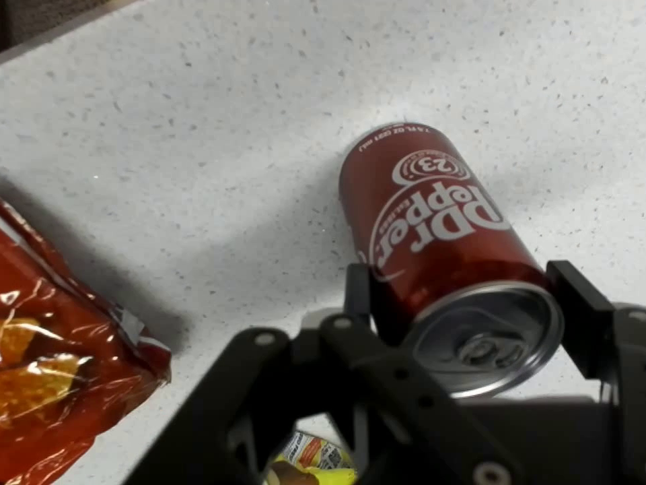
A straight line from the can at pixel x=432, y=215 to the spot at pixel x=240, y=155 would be 0.093 meters long.
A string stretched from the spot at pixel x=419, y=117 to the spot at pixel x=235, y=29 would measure 0.081 meters.
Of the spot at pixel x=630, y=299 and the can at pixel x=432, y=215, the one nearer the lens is the can at pixel x=432, y=215.
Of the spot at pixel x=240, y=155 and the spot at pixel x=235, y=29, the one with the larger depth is the spot at pixel x=240, y=155.
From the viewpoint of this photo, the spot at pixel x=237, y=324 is 0.269 meters away.
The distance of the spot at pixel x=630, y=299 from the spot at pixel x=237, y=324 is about 0.248 meters.
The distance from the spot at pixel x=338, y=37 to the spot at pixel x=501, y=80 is 0.073 meters.
